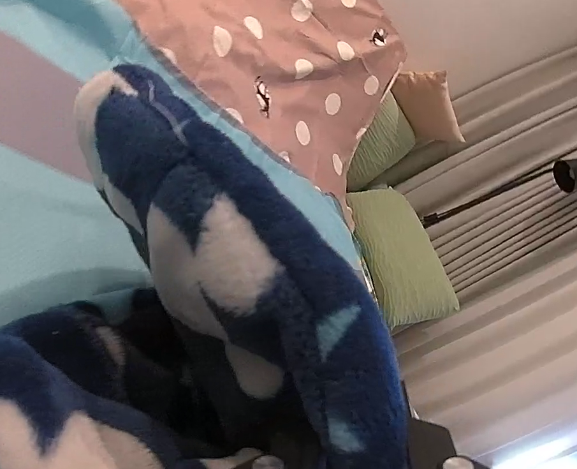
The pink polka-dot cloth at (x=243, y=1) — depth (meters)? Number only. 0.84
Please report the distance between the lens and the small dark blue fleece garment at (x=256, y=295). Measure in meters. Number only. 0.08
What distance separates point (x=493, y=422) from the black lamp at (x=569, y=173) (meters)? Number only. 0.99
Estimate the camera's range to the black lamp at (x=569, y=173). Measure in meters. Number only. 1.15
